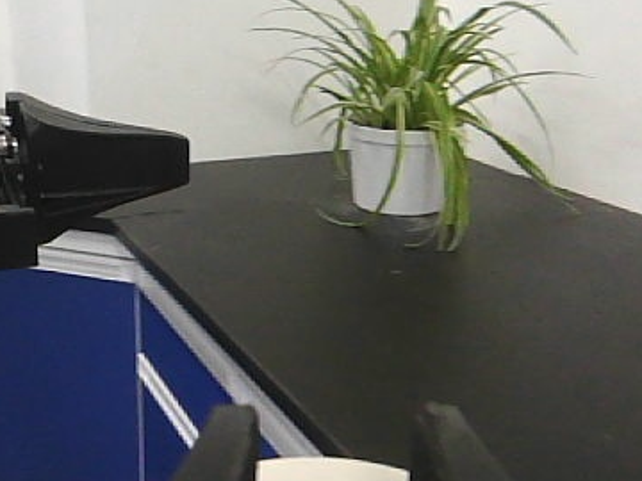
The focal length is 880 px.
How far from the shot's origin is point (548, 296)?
3.361ft

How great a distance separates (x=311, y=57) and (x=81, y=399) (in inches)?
28.89

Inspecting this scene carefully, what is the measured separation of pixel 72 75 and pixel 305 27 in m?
0.42

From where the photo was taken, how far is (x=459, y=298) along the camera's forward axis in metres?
1.00

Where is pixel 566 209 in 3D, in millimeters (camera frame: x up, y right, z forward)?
(49, 381, 1364)

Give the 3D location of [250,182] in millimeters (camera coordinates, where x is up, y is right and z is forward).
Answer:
(98, -119, 1477)

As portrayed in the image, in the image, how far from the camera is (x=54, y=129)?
1.131 feet

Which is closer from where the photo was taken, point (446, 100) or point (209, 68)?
point (446, 100)

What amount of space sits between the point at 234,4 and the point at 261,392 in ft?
2.97

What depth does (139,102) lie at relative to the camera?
4.965 ft

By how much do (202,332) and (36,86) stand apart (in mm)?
991

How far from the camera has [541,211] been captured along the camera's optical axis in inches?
53.65

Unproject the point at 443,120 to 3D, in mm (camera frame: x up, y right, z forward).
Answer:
(165, 167, 1198)

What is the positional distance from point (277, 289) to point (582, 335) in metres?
0.34

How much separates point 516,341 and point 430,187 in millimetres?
417

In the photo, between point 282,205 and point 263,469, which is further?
point 282,205

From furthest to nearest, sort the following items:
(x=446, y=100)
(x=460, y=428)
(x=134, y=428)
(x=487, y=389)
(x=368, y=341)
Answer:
(x=134, y=428), (x=446, y=100), (x=368, y=341), (x=487, y=389), (x=460, y=428)

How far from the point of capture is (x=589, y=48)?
1.40m

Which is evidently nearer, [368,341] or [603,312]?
[368,341]

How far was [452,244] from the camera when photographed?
1189mm

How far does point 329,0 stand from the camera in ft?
5.29

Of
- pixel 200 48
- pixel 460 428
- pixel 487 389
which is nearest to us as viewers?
pixel 460 428

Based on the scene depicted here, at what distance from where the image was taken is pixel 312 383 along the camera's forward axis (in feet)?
2.61
